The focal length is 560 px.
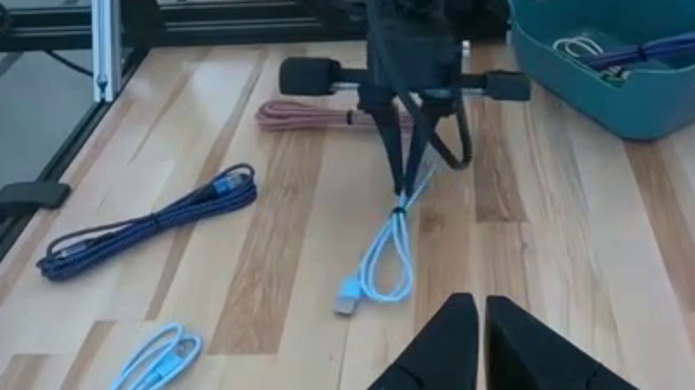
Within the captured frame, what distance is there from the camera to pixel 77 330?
0.408 meters

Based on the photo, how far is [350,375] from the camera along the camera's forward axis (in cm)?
34.9

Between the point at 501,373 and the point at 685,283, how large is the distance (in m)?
0.345

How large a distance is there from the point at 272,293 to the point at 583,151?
0.283 metres

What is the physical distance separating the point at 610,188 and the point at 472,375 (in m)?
0.412

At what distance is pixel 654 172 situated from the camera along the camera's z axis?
1.435ft

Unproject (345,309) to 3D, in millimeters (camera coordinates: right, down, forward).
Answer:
(0, 77, 383)

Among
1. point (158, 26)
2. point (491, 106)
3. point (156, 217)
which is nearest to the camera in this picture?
point (156, 217)

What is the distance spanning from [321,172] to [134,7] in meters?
0.328

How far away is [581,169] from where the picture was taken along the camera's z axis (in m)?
0.453

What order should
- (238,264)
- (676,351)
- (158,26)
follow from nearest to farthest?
(676,351), (238,264), (158,26)

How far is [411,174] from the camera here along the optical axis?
17.59 inches

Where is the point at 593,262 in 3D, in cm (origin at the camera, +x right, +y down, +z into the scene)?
(17.5, 4.8, 38.2)

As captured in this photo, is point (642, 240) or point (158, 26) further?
point (158, 26)

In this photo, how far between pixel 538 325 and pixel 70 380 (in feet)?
1.214

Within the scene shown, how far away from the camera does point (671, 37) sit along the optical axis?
519mm

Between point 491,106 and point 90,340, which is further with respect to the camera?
point 491,106

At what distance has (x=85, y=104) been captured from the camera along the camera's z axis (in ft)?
2.050

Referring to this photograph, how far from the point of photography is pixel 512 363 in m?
0.077

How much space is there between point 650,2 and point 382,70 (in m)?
0.328

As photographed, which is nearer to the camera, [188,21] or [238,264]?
[238,264]

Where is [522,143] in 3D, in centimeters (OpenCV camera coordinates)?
(15.6, -4.6, 48.8)

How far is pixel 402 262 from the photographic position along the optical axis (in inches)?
16.08
